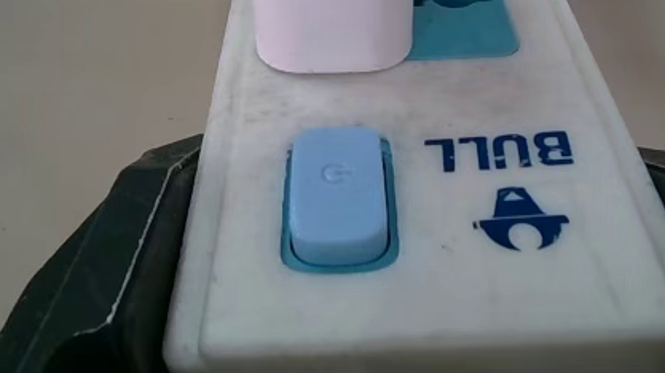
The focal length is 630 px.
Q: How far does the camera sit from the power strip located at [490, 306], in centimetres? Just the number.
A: 6.5
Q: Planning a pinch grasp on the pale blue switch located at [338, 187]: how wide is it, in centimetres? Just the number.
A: 1.1
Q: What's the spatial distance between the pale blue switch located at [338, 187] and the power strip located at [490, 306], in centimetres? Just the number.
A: 2.1
